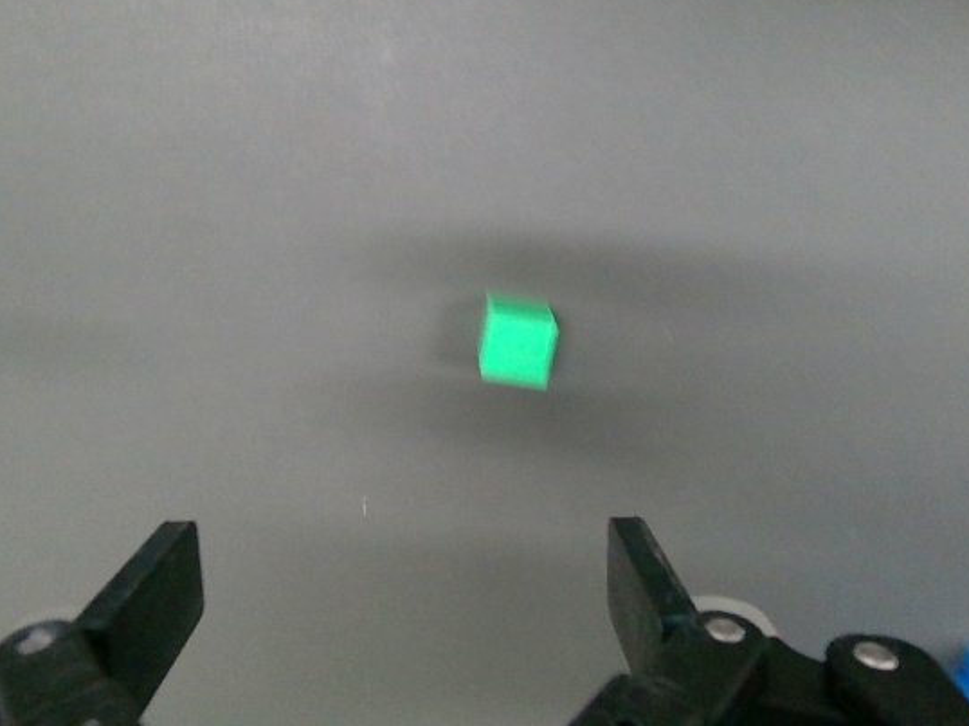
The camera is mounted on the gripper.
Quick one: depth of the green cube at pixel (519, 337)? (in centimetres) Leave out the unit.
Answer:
37.0
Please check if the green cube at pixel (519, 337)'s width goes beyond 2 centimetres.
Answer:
yep
